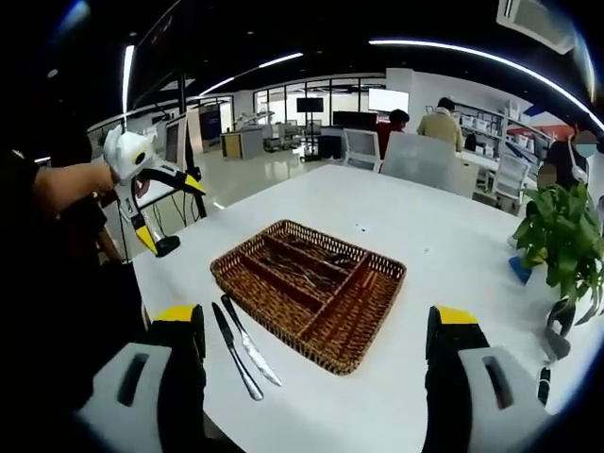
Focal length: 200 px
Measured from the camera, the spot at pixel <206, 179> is 12.2 ft away.
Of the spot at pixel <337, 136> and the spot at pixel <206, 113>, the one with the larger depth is the spot at pixel <206, 113>.
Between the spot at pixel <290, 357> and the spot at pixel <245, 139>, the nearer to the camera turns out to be the spot at pixel <290, 357>.
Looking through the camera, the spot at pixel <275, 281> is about 1.3 ft away.
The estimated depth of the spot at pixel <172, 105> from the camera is 15.1 ft.
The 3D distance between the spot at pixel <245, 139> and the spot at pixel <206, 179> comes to 5.4 ft.
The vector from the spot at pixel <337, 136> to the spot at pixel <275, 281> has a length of 15.1 ft.
